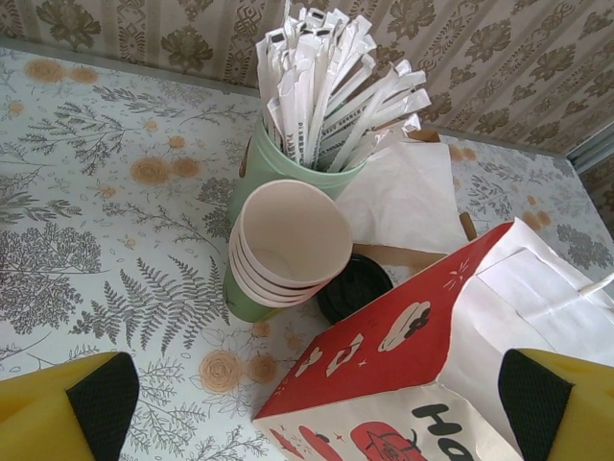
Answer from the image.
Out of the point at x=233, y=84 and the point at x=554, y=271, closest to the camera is the point at x=554, y=271.
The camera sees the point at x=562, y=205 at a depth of 28 in.
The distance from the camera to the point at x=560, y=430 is 3 in.
